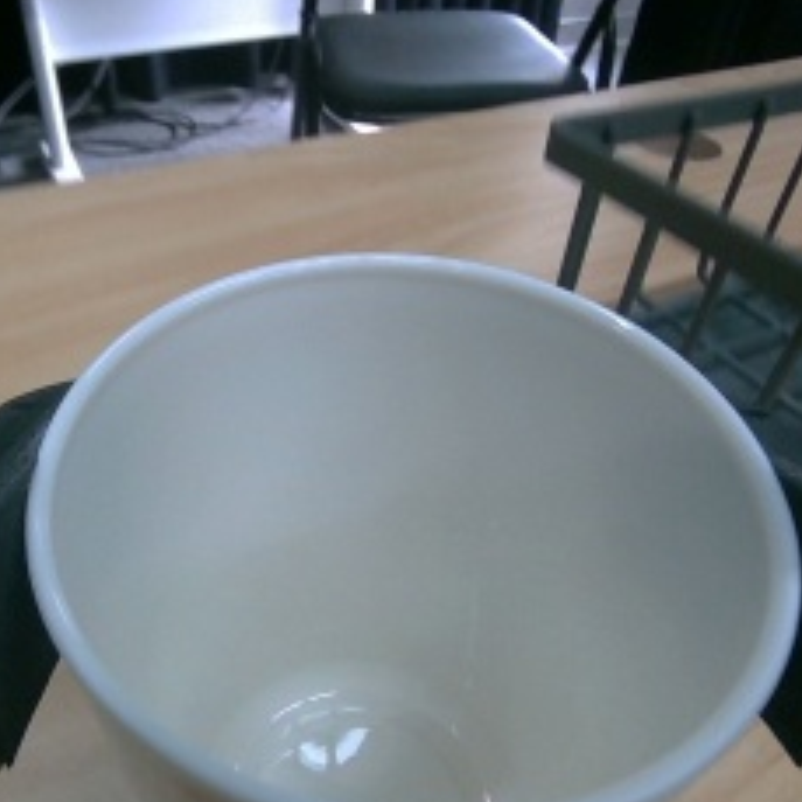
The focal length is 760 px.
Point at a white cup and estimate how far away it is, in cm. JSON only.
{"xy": [415, 558], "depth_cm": 11.3}
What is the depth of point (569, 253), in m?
0.197
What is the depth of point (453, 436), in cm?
9.8
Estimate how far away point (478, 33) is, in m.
1.166
